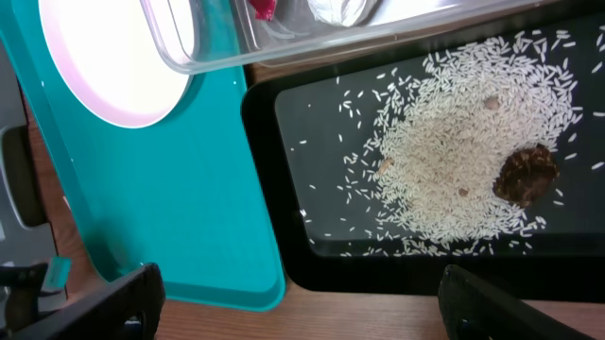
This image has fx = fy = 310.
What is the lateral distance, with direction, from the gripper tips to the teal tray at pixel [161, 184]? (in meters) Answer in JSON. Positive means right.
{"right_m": -0.162}
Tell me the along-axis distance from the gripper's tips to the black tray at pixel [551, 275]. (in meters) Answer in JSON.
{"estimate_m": 0.102}
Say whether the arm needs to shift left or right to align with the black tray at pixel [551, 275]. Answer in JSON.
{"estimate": "right"}
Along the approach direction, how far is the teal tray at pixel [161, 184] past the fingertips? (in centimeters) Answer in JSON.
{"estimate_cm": 24.1}
